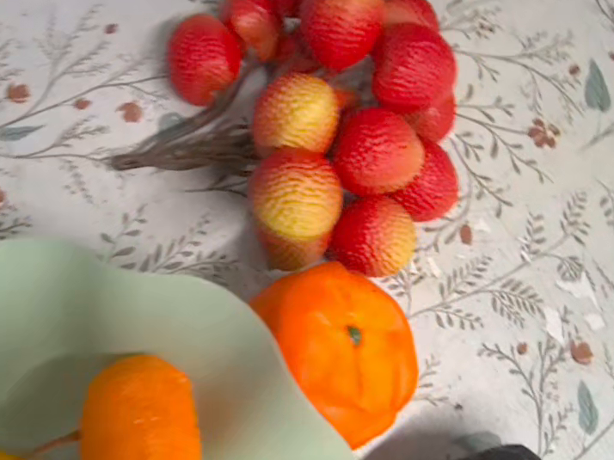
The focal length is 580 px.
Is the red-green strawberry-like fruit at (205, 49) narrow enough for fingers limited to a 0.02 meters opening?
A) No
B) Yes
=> A
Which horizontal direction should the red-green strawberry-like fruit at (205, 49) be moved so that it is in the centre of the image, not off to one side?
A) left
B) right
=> B
